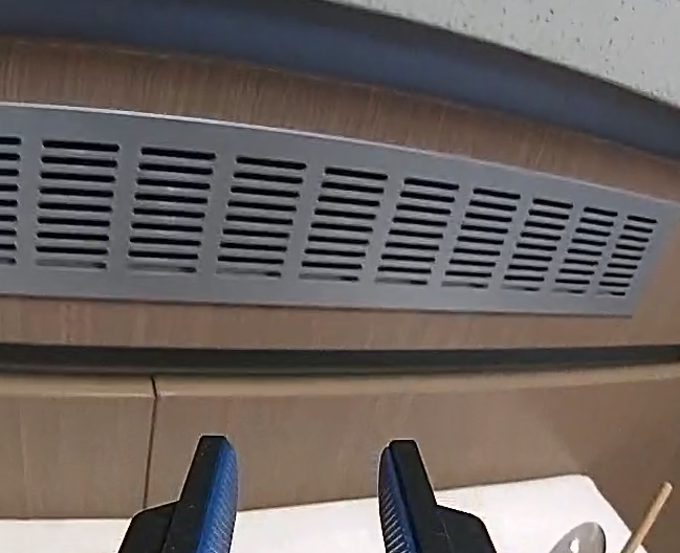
- What distance separates the spot at <478, 74> from the camera (inches)? Round it.
- 10 inches
- What distance separates the spot at <104, 297> from the camera (inches)? Round it.
- 10 inches
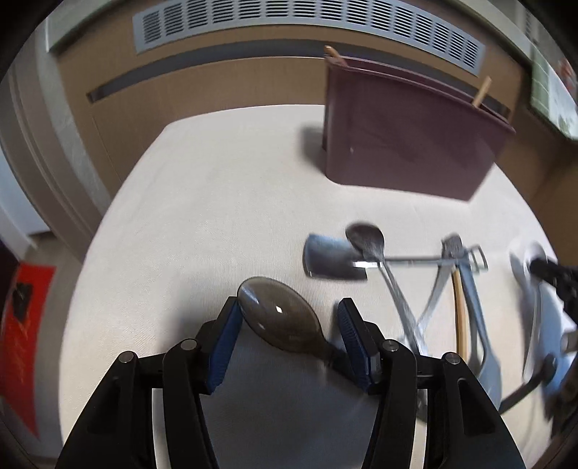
- What distance separates the spot at <145, 209> from the camera (inches)? Round it.
- 7 inches
- What distance separates the spot at <179, 275> from the camera (inches)? Round it.
- 5 inches
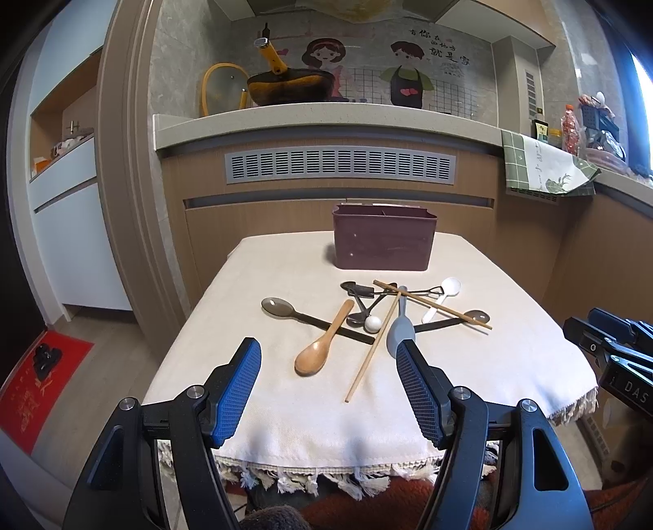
- What distance separates the spot at <500, 247> from the camera (inches)? Round it.
- 26 inches
- What distance separates the spot at <168, 264> from the camera (inches)? Round it.
- 24 inches
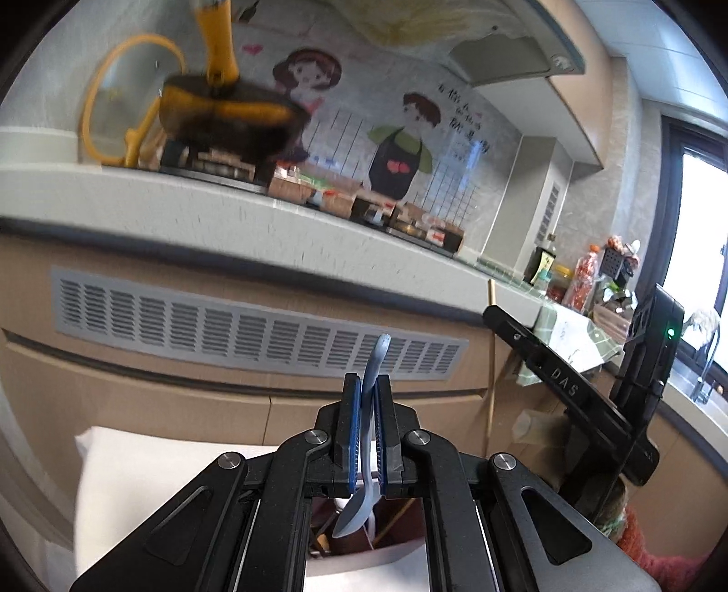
- What distance separates the spot at <356, 194> from the camera (inches)? Round it.
- 33 inches
- What distance separates the spot at <374, 282> from the camera (inches)? Round it.
- 11 inches
